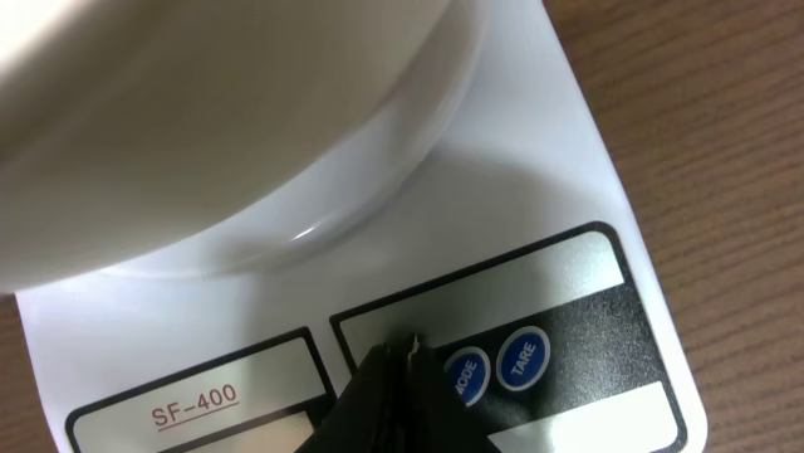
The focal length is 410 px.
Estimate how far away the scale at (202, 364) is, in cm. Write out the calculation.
Physical size ~ 15.0 cm
Opposite edges: (50, 429), (632, 213)
Size in the image = sqrt((632 - 50)**2 + (429 - 213)**2) = 621 px
Distance from the camera = focal length * physical size / size in the image = 410 * 15.0 / 621 = 9.9 cm
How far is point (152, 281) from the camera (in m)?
0.10
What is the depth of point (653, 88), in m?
0.11
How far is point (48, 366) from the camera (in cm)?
10.2
